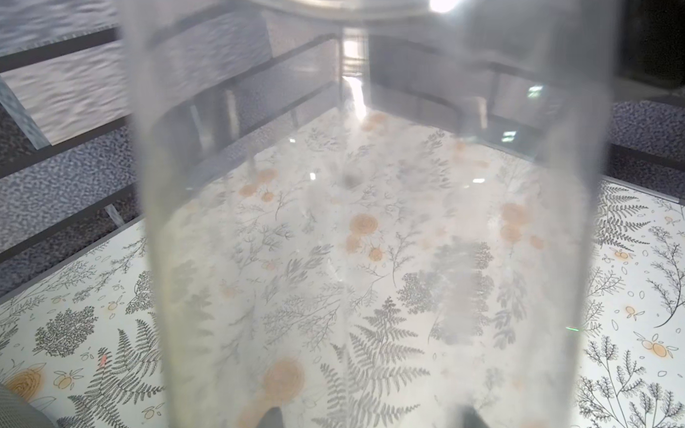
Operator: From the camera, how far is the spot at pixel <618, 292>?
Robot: Roughly 34.5 cm
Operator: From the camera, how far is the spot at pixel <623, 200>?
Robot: Roughly 44.4 cm
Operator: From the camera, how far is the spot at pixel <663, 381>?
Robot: Roughly 27.5 cm
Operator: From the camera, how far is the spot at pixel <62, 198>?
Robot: Roughly 46.5 cm
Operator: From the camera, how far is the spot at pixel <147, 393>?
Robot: Roughly 31.7 cm
